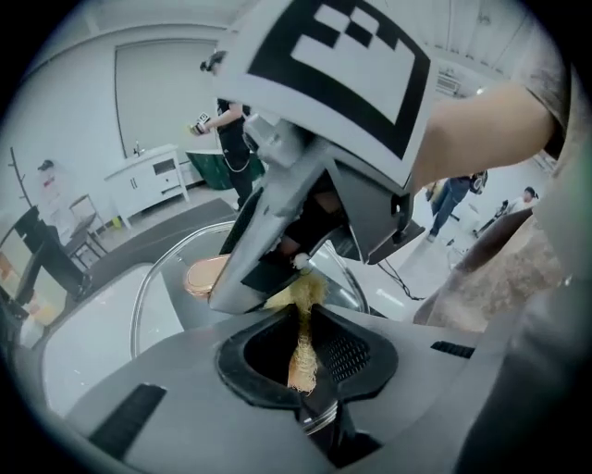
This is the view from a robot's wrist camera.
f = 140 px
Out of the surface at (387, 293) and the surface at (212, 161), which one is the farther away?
The surface at (212, 161).
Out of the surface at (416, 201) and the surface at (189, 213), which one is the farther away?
The surface at (416, 201).
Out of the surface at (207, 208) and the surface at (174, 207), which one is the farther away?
The surface at (174, 207).
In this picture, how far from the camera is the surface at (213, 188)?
Approximately 2.055 metres.
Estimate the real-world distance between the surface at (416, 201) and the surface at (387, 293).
Approximately 0.909 metres.
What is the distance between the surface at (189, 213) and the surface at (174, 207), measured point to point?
Approximately 2.021 metres.
